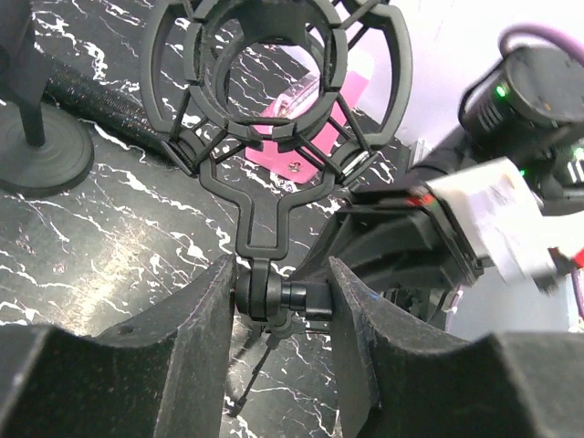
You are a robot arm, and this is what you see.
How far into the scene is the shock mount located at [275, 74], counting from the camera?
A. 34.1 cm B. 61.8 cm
B
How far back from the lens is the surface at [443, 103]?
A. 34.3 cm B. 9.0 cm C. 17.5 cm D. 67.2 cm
D
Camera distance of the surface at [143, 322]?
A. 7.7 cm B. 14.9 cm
A
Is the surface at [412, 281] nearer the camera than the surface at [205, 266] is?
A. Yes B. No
A
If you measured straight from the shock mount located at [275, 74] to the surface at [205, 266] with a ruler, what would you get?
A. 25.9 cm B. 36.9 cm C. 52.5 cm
B
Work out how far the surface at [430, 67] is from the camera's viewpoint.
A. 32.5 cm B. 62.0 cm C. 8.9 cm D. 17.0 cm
B
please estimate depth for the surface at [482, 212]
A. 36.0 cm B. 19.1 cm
B
